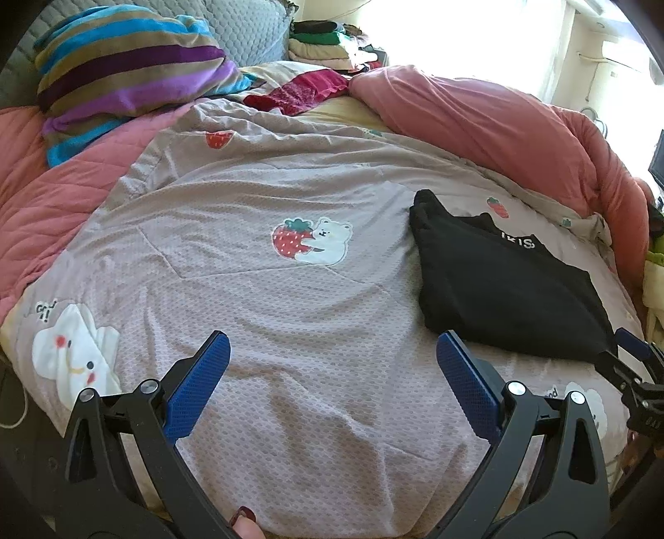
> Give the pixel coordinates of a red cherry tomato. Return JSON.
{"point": null}
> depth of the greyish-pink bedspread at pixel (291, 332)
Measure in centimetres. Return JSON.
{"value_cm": 20.0}
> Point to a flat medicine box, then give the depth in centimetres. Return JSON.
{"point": null, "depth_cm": null}
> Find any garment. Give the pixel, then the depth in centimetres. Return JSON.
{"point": [506, 290], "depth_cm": 25.5}
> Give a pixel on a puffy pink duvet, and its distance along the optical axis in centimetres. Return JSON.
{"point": [498, 125], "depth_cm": 45.5}
